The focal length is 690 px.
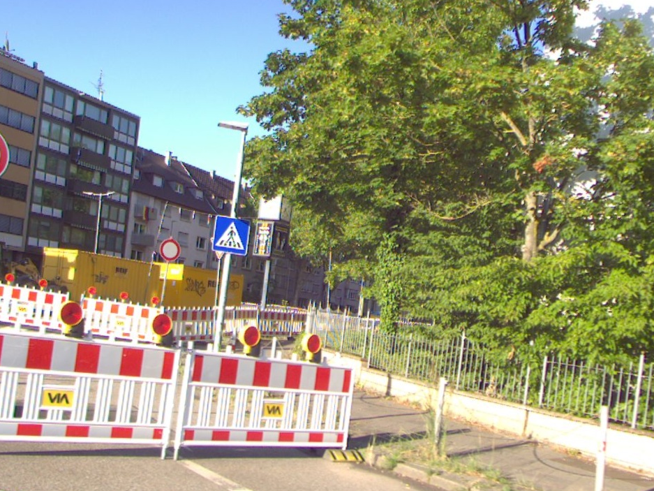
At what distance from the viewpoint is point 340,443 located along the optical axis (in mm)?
7696

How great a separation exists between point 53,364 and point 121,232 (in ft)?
218

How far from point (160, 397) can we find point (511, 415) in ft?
17.2

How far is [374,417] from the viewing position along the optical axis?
1010 cm

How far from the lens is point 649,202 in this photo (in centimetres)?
926

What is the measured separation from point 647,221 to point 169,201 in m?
69.6

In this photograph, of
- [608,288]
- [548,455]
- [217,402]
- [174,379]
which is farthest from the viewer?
[217,402]

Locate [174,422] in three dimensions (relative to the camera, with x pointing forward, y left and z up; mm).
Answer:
(8256, 1870, -2085)

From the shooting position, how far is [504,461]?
26.4ft

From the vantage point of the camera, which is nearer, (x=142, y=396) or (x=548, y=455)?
(x=548, y=455)

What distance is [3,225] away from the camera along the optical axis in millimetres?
57895

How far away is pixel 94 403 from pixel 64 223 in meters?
58.4

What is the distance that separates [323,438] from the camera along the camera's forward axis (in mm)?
7551

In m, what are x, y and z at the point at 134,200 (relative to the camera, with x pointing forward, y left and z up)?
(70.71, 19.60, 4.32)

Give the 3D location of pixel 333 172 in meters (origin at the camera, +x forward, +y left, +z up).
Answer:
(16.49, -0.14, 1.63)

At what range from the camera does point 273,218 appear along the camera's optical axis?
27718 millimetres

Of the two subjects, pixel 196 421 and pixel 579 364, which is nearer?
pixel 196 421

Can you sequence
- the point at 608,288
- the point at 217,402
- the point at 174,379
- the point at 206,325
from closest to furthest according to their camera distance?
the point at 174,379 < the point at 608,288 < the point at 217,402 < the point at 206,325

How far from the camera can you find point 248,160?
18308 mm

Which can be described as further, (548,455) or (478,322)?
(478,322)

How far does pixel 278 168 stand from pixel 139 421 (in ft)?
28.8

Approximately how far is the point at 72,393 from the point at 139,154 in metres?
72.2

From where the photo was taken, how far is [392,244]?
15967 millimetres
